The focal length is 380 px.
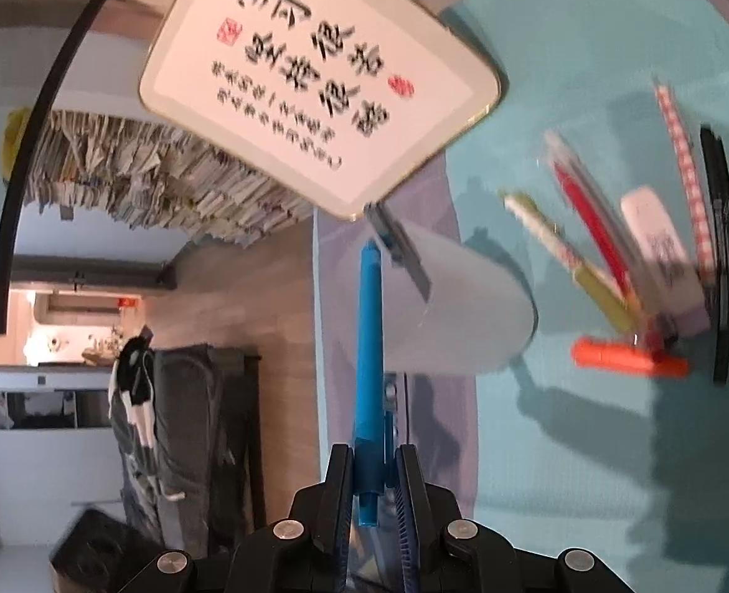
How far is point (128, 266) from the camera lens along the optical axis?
2984 millimetres

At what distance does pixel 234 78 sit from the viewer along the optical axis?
9.90 inches

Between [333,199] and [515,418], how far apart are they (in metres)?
0.23

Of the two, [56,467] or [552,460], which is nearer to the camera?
[552,460]

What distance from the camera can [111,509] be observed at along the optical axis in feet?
9.54

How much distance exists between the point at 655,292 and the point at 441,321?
0.370ft

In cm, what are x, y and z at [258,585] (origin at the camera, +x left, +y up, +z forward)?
(2.0, -5.0, 5.2)

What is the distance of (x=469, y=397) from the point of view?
0.801ft

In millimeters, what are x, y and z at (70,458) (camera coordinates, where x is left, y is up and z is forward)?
(3018, -1474, 2772)

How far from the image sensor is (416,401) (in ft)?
0.91

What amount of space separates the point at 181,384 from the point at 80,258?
2195 mm

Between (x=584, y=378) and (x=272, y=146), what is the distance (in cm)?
28.6

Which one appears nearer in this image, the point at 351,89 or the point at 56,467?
the point at 351,89

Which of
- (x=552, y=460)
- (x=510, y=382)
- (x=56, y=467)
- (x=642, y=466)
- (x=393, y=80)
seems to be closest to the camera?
(x=642, y=466)

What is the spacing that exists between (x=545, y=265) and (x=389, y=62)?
17.4cm

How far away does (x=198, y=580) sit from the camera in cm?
5.7

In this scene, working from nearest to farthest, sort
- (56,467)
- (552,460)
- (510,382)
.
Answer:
(552,460) < (510,382) < (56,467)

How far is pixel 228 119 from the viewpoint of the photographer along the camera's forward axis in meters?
0.28

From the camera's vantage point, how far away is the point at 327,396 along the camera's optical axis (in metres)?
0.36

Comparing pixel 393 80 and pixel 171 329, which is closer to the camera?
pixel 393 80

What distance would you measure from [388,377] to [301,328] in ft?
3.65

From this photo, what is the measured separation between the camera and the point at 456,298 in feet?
0.53

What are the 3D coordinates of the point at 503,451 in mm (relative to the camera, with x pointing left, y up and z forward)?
(-89, -96, 217)
